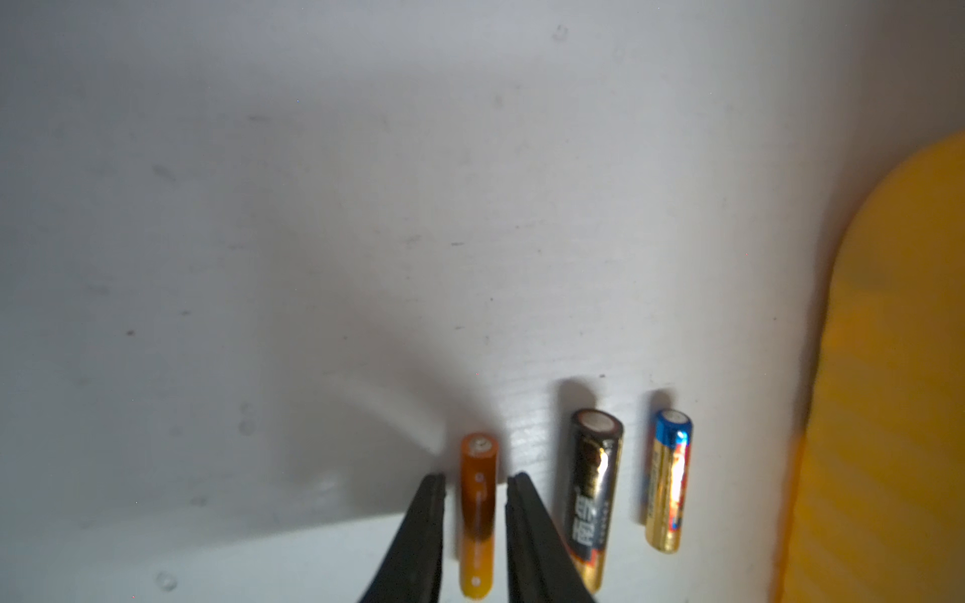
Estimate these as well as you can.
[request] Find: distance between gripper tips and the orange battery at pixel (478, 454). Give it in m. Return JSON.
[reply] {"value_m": 0.014}
